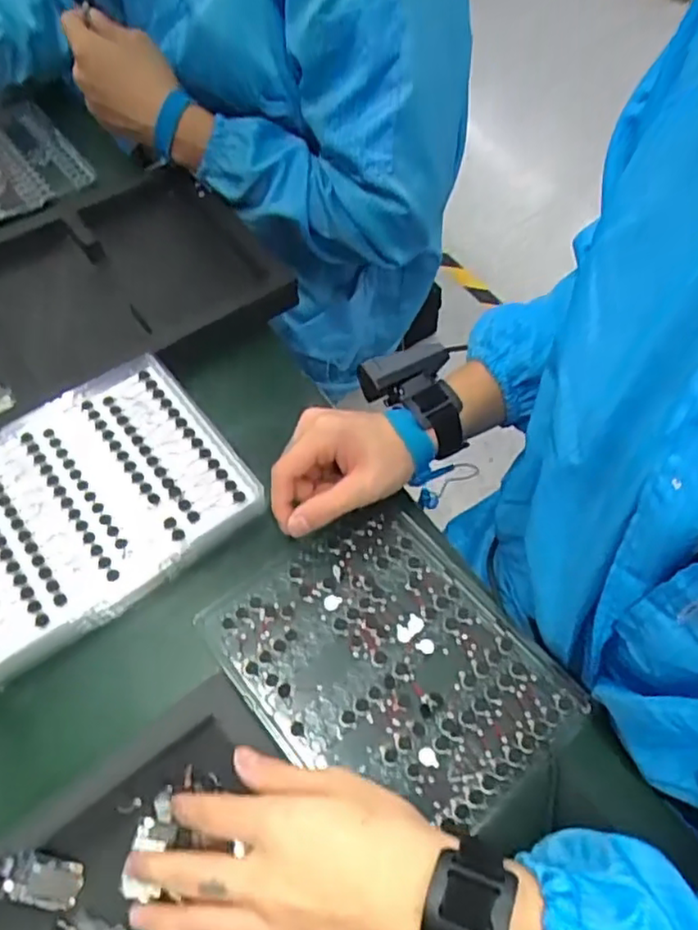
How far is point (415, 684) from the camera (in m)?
0.430
